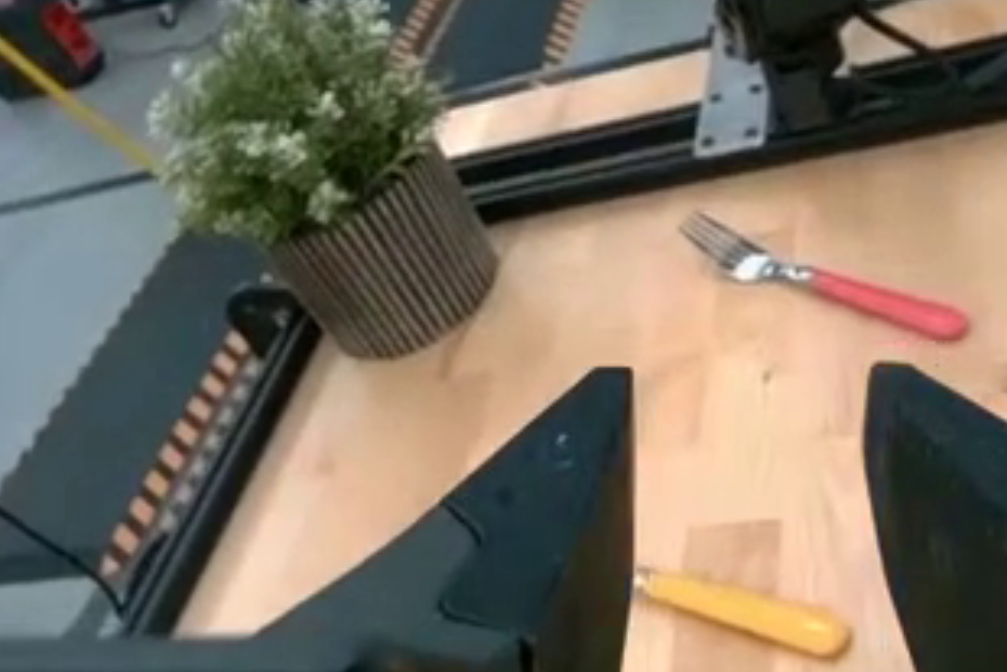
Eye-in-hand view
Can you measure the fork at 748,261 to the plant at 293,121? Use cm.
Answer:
My estimate is 27.7 cm.
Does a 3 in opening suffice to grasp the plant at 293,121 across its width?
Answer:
no
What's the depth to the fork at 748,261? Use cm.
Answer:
Looks like 64.3 cm.
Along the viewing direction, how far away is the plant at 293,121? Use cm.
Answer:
59.5 cm, roughly.
